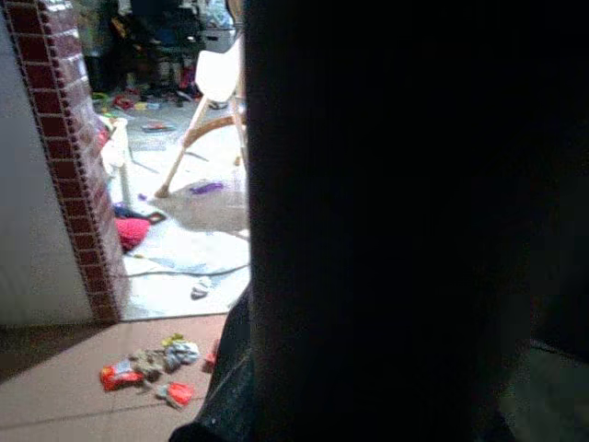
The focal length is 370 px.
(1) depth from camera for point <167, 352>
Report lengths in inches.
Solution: Relative to the camera, point <167, 352> sits at a depth of 40 inches.
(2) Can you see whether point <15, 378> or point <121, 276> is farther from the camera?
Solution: Between point <15, 378> and point <121, 276>, the greater distance from the camera belongs to point <121, 276>.
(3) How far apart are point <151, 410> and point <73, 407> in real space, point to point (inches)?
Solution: The distance from point <151, 410> to point <73, 407> is 7 inches.
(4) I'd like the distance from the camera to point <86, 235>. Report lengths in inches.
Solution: The camera is separated from point <86, 235> by 37 inches.
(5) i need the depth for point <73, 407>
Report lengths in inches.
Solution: From the lens, point <73, 407> is about 35 inches away.
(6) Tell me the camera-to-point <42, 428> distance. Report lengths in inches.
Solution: The camera sees point <42, 428> at a depth of 34 inches.
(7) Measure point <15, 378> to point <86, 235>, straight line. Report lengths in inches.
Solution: The estimated distance from point <86, 235> to point <15, 378> is 16 inches.
